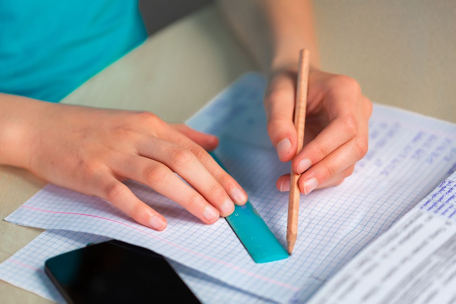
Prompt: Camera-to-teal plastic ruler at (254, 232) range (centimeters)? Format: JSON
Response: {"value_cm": 47.6}

